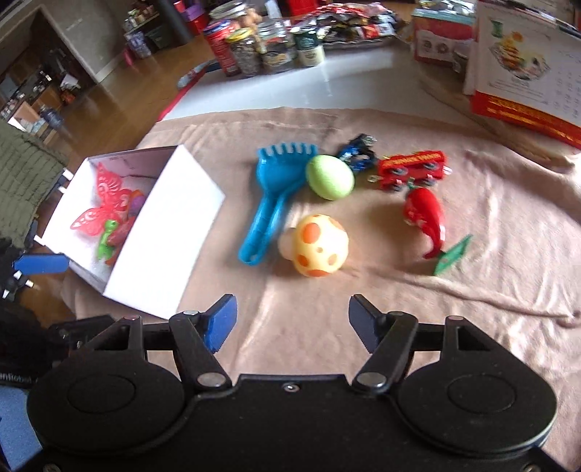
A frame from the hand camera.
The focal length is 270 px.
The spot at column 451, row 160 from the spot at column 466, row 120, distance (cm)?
My estimate is 9.7 centimeters.
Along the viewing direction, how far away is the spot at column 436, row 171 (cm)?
Looks like 27.0 centimeters.
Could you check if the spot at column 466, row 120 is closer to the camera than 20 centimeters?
No.
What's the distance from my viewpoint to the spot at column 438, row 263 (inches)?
It's about 8.7 inches away.
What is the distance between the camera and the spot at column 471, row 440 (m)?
The spot at column 471, row 440 sits about 0.033 meters away.
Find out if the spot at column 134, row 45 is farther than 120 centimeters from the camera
Yes.
